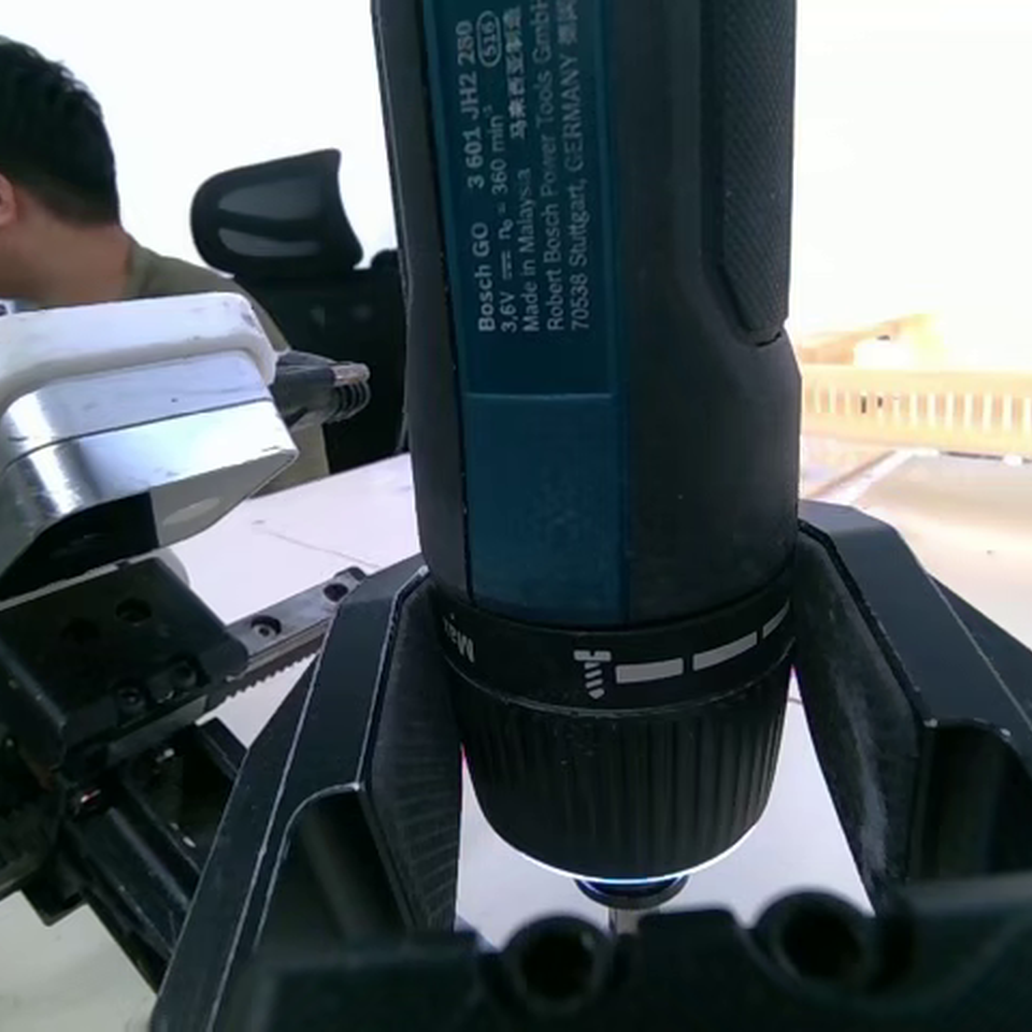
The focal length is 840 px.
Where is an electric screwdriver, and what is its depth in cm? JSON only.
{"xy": [592, 149], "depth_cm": 6.1}
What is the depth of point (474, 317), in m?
0.068
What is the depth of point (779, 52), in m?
0.067
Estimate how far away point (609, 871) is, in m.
0.089
